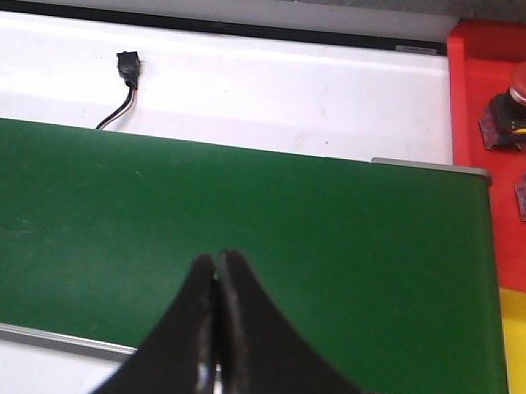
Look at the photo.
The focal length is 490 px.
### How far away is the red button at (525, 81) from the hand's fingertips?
About 34.0 cm.

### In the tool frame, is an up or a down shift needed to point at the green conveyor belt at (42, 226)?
Down.

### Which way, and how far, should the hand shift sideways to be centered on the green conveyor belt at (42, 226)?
Left by 12.2 cm.

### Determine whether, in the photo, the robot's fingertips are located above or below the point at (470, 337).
Above.

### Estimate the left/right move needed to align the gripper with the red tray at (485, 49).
Right by 24.1 cm.

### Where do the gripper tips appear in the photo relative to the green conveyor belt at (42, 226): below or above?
Below.

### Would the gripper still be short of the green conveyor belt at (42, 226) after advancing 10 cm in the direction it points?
Yes.

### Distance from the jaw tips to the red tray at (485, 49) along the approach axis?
About 36.6 cm.

